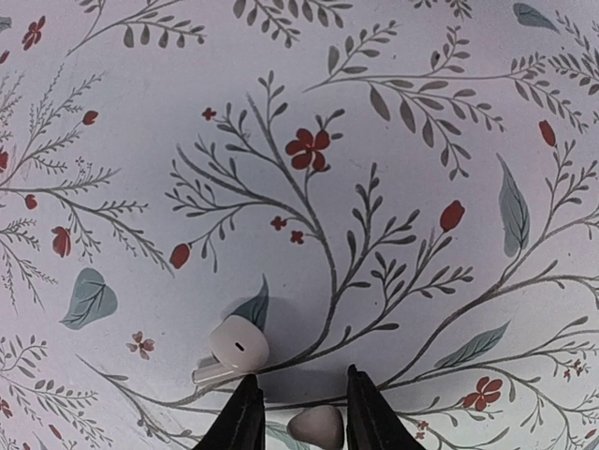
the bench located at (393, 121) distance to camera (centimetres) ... 8.9
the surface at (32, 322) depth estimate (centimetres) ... 10.0
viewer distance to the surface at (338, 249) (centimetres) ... 9.2
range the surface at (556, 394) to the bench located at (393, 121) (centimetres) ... 13.0
